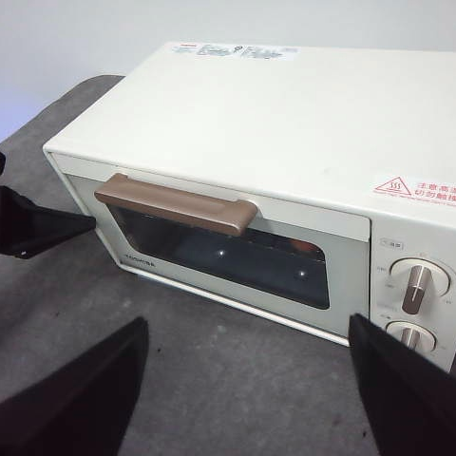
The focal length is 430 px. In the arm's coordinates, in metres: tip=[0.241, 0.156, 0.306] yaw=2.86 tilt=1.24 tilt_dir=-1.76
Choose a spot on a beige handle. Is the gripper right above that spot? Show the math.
Beige handle: pixel (228, 218)
Where the gripper would land: (295, 446)
Error right in the image ≈ -0.034 m
Error up in the image ≈ 0.151 m
Image right, in the arm's axes = (cos(yaw), sin(yaw)) = (cos(2.86), sin(2.86)) = (-0.961, 0.278)
Image up, in the arm's axes = (-sin(yaw), cos(yaw)) = (-0.278, -0.961)
Move = error right × image right + error up × image up = -0.034 × (-0.961, 0.278) + 0.151 × (-0.278, -0.961) = (-0.009, -0.155) m
Target = tip + move = (0.241, 0.156) + (-0.009, -0.155) = (0.232, 0.001) m
Distance to move = √((-0.009)² + (-0.155)²) = 0.155 m
Lined up (within 0.02 m)? 0.155 ≥ 0.02, so no
